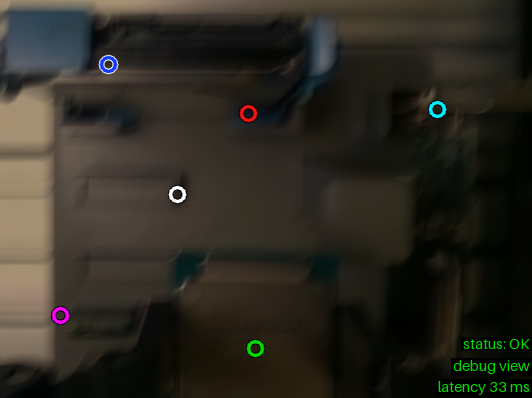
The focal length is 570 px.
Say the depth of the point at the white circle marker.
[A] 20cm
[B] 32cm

B

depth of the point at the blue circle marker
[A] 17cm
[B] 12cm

A

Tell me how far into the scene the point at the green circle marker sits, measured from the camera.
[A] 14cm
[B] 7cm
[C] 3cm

A

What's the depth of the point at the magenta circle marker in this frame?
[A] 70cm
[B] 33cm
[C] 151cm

B

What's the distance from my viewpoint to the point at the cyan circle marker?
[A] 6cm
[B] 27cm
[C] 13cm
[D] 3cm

B

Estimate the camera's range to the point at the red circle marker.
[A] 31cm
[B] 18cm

A

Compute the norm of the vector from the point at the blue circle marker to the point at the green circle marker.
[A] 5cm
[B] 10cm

B

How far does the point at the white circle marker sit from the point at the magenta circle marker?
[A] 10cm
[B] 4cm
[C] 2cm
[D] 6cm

A

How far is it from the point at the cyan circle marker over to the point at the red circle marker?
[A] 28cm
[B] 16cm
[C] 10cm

C

